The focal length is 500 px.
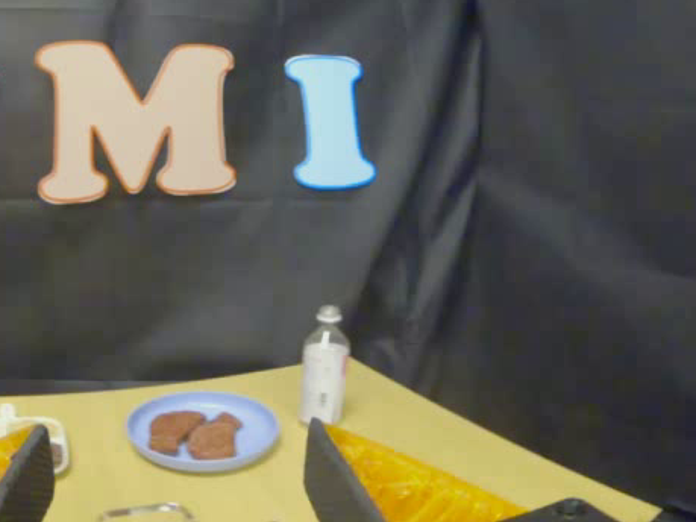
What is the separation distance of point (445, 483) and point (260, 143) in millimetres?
980

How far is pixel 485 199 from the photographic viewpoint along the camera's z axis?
50.80 inches

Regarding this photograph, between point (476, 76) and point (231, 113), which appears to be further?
point (476, 76)

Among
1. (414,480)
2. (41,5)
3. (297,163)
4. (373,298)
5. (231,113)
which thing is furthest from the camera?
(373,298)

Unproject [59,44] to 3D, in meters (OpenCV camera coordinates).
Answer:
(-0.508, -0.474, 0.730)

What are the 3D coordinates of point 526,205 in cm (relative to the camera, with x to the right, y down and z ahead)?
(46.2, -14.9, 119.6)

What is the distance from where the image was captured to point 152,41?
83.8 centimetres

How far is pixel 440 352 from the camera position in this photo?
133.7 centimetres

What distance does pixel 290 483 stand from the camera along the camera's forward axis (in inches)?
21.61

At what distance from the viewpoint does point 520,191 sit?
120.9cm

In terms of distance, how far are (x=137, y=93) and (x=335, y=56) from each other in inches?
18.79

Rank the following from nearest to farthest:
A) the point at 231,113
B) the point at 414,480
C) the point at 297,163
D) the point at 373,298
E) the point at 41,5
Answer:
the point at 414,480 < the point at 41,5 < the point at 231,113 < the point at 297,163 < the point at 373,298

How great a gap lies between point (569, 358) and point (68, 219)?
1.13 meters

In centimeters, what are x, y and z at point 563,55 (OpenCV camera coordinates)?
(59.1, -55.8, 107.4)

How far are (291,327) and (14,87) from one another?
0.80 meters

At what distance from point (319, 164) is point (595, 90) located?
0.71 m

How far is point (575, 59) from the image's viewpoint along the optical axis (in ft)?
3.44

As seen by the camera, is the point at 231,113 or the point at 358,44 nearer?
the point at 231,113

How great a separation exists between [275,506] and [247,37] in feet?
3.23

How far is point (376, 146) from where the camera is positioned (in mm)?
1146

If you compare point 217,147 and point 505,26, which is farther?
point 505,26

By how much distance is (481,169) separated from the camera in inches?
51.32

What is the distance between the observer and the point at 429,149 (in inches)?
48.58
